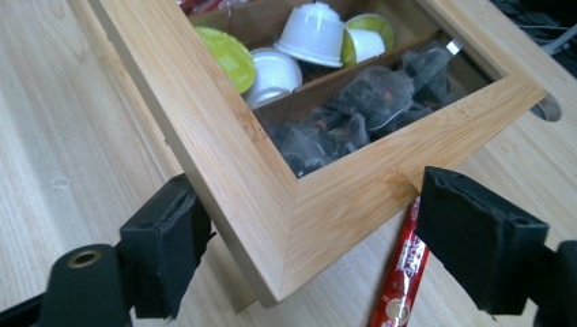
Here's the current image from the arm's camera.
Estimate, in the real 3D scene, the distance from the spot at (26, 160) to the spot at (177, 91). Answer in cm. Around 16.9 centimetres, point to point.
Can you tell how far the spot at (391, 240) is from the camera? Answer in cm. Close to 21.8 centimetres.
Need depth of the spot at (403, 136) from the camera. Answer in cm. Maybe 12.2 centimetres.
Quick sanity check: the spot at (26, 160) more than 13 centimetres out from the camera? yes
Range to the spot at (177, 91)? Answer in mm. I'd estimate 90 millimetres.
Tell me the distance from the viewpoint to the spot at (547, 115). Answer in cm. Depth: 34.0 centimetres.
